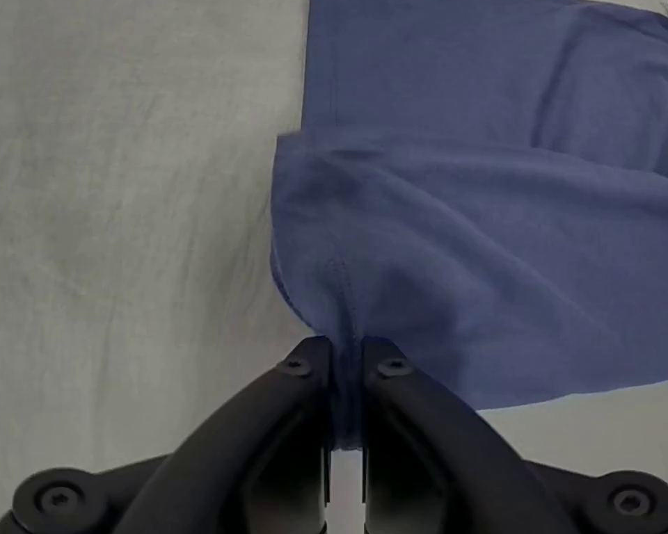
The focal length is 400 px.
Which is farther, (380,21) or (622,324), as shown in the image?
(380,21)

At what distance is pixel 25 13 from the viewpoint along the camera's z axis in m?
0.236

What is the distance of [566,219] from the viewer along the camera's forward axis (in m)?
0.200

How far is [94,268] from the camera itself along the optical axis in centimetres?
18.5

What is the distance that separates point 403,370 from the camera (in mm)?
94

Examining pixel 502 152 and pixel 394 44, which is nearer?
pixel 502 152

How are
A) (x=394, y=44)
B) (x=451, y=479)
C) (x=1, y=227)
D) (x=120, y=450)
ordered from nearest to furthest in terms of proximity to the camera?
(x=451, y=479) < (x=120, y=450) < (x=1, y=227) < (x=394, y=44)

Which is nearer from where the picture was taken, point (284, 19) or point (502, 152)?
point (502, 152)

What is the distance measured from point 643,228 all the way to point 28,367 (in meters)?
0.361

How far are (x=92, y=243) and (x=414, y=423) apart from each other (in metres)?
0.188

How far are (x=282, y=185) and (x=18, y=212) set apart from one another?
165 mm

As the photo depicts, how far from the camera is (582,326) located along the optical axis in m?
0.185

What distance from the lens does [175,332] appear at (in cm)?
18.1

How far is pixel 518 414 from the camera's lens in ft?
0.577

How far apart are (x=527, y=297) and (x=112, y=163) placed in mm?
239

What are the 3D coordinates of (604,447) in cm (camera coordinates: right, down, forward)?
(14.4, 11.0, 17.5)

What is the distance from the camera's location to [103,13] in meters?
0.238

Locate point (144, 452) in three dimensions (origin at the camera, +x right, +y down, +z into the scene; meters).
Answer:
(-0.087, 0.091, 0.163)

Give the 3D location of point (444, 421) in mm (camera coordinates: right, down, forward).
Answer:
(22, 32, 76)

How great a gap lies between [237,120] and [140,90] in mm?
74

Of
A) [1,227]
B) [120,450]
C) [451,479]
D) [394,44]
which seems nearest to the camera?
[451,479]

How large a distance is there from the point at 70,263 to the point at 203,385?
0.097m

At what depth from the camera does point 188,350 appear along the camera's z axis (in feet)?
0.586
